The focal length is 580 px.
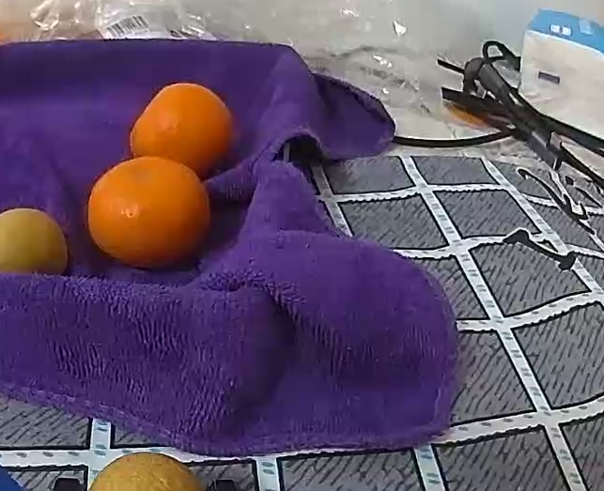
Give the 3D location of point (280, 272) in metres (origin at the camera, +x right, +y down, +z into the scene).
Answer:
(-0.005, 0.006, 0.138)

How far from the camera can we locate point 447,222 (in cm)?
23.1

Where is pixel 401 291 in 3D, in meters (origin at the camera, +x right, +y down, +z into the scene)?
(0.026, 0.011, 0.150)

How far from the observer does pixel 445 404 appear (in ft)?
0.502

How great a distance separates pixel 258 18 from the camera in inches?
14.45

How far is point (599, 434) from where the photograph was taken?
0.499 feet

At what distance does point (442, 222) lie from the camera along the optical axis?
0.231 metres

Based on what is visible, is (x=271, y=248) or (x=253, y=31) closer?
(x=271, y=248)

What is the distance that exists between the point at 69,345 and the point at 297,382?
0.186 feet

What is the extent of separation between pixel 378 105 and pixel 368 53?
102 mm

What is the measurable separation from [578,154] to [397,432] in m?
0.253

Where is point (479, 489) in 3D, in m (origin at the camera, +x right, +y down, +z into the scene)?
(0.049, 0.060, 0.138)

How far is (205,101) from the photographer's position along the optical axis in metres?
0.218

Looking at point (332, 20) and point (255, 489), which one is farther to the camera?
point (332, 20)

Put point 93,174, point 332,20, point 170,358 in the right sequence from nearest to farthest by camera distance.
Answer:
point 170,358
point 93,174
point 332,20

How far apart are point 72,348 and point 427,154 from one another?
212mm

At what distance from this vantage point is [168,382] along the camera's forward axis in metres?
0.133

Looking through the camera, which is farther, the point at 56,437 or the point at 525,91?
the point at 525,91

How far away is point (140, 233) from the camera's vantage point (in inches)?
6.94

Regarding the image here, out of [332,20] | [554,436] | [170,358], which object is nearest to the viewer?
[170,358]

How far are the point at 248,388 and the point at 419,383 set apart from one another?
0.047 m

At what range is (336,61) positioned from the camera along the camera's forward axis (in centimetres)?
36.3

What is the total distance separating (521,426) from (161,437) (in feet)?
0.335
